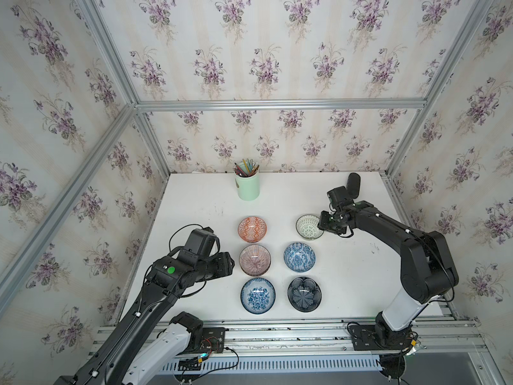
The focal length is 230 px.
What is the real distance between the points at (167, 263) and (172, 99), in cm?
74.7
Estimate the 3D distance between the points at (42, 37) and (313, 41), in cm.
78.0
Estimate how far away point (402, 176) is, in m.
1.183
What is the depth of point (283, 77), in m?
0.920
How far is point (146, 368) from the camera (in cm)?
49.9
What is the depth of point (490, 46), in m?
0.721
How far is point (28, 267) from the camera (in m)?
0.519
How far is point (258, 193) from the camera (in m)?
1.144
